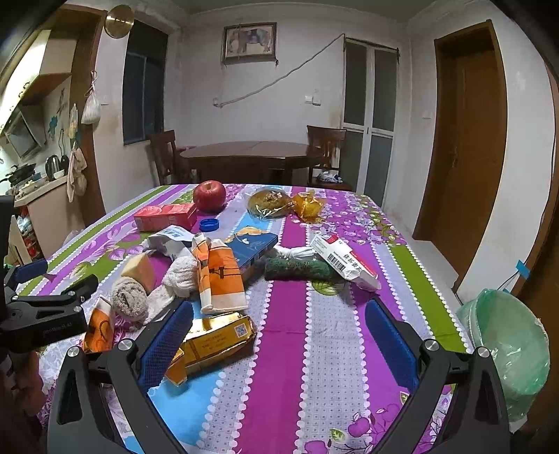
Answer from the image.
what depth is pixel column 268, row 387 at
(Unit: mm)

152 mm

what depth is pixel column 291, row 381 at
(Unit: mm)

157 mm

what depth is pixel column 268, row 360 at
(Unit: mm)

177 mm

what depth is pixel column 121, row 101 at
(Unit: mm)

1135 mm

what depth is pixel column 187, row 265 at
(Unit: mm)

235 mm

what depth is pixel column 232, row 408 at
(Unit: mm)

131 mm

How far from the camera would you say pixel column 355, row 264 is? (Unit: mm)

252 mm

